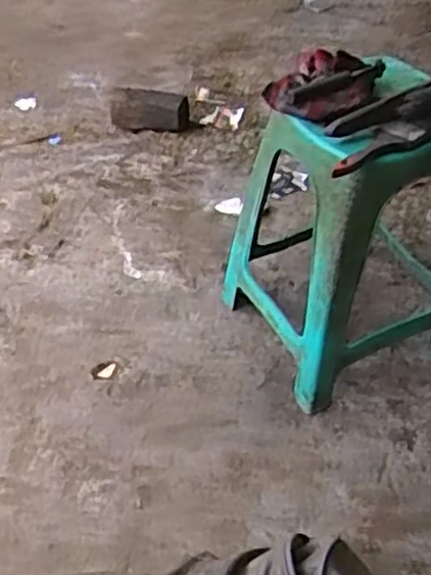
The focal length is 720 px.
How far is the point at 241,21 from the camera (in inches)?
87.03

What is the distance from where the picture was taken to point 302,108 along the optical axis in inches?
40.77

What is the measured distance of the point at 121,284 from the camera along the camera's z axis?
1.469 metres

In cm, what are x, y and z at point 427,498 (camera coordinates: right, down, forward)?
(34.2, 34.1, 114.4)

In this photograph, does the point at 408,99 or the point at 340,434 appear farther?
the point at 340,434

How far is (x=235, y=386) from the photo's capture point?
1289 millimetres

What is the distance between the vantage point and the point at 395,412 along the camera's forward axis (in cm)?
124.9

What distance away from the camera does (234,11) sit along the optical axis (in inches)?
91.32

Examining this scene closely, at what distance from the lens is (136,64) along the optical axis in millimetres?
2131

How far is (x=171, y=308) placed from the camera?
1400mm

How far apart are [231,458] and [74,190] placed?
798mm

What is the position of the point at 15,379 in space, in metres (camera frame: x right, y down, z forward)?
(-0.368, 0.169, 1.306)

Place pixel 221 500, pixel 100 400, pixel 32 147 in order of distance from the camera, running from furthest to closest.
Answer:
1. pixel 32 147
2. pixel 100 400
3. pixel 221 500

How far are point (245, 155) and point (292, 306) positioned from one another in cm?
48.8

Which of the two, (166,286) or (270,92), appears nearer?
(270,92)

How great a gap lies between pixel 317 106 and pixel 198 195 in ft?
2.168

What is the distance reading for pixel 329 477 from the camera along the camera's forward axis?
3.835ft

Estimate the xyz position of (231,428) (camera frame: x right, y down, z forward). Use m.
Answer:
(0.027, 0.244, 1.227)

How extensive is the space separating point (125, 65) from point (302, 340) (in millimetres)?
1258

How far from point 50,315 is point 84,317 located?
2.79 inches

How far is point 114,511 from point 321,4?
1.662m

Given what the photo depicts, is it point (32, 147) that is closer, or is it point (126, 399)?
point (126, 399)

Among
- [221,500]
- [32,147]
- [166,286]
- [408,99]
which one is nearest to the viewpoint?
[408,99]
